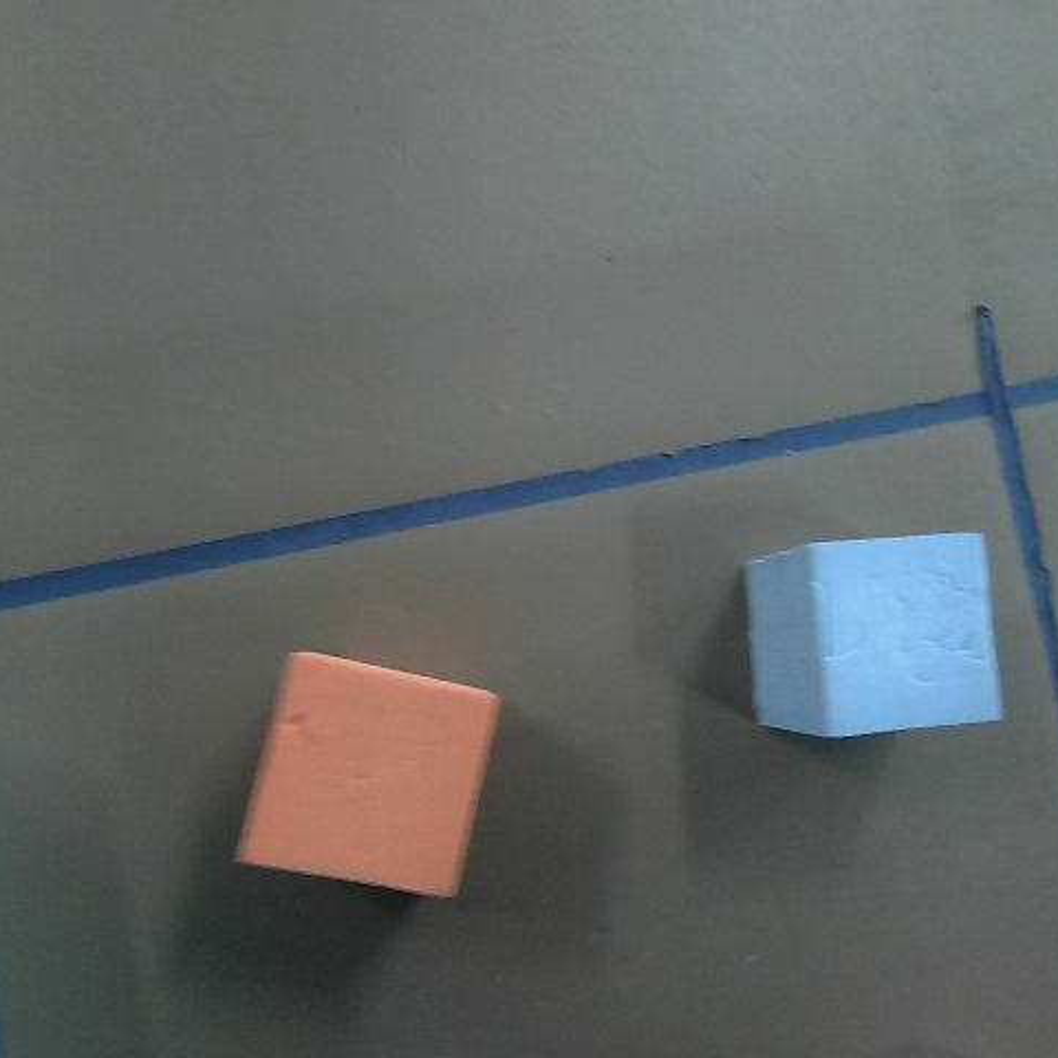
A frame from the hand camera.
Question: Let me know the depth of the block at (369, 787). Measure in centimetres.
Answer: 30.1

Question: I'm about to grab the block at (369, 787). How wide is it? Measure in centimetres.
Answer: 6.4

